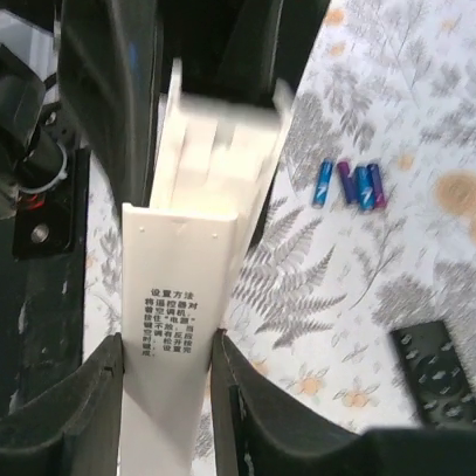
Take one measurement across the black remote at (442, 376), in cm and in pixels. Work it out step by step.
True span ~ 3.9 cm
Edge pixels: (408, 390), (463, 369)
Apparent span = sqrt((463 - 408)**2 + (390 - 369)**2) = 59 px
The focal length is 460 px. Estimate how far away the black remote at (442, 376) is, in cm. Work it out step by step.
Distance from the camera = focal length * true span / apparent span = 460 * 3.9 / 59 = 30.4 cm
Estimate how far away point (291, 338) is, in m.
0.371
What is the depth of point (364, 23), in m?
0.454
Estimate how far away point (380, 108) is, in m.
0.417
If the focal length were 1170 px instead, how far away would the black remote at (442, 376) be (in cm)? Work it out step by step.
Distance from the camera = focal length * true span / apparent span = 1170 * 3.9 / 59 = 77.3 cm
